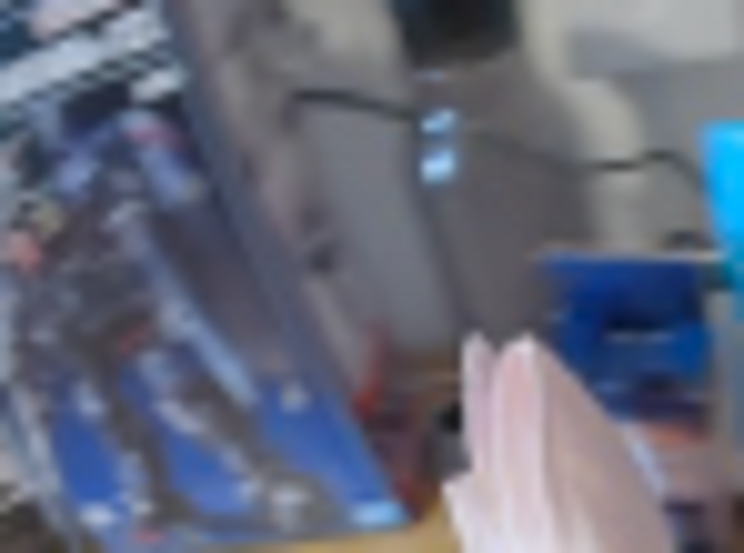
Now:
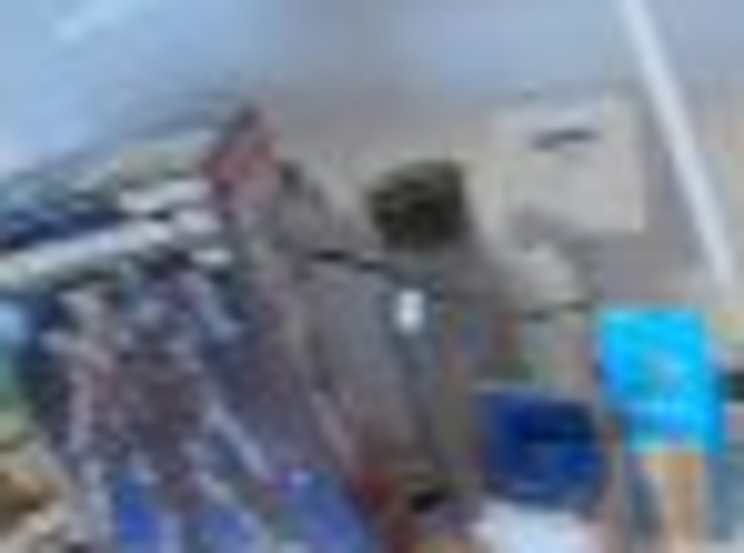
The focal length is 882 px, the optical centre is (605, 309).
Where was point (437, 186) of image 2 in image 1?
out of view
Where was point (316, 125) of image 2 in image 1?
out of view
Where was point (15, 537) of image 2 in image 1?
out of view
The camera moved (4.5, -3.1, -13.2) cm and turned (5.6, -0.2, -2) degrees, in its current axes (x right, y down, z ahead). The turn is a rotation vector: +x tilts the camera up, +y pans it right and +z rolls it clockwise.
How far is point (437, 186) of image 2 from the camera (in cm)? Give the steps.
Same point in image 1: out of view, so can't triangulate
Estimated depth: about 44.5 cm
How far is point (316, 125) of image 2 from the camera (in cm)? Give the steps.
Same point in image 1: out of view, so can't triangulate
Estimated depth: about 56.9 cm
